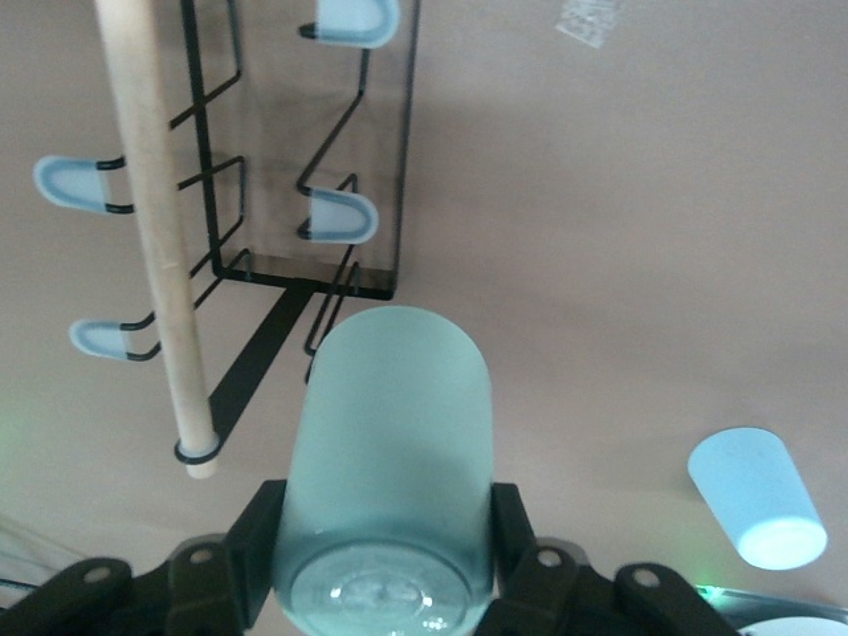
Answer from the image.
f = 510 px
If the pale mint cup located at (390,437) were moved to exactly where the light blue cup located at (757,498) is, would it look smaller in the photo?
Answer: Yes
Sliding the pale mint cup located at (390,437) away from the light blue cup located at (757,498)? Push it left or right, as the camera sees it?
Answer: Left
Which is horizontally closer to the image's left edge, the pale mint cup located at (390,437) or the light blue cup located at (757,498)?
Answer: The pale mint cup
